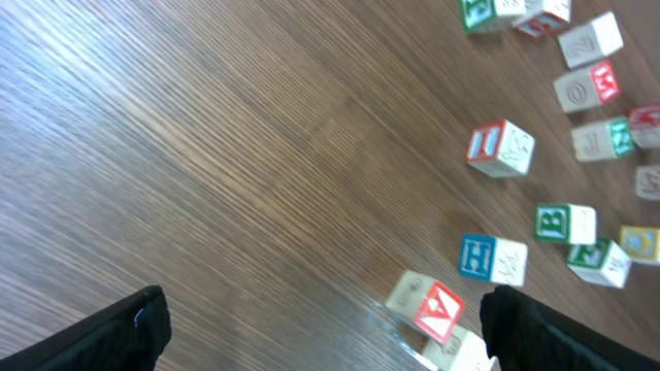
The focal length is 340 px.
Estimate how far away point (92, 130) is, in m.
0.163
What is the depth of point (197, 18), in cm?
18.3
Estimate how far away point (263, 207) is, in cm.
19.3
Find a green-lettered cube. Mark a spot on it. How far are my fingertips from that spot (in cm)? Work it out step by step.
Where the fingertips would meet: pixel (327, 305), depth ≈ 9.5 cm
Green-lettered cube: pixel (564, 221), depth ≈ 25.6 cm
Ahead = object depth − fingertip depth = 25.6 − 9.5 = 16.1 cm
Right of the fingertips ≈ 18.2 cm
Down from the fingertips ≈ -0.7 cm
Straight-line distance = √(ahead² + right² + down²) = √(16.1² + 18.2² + (-0.7)²) = 24.3 cm
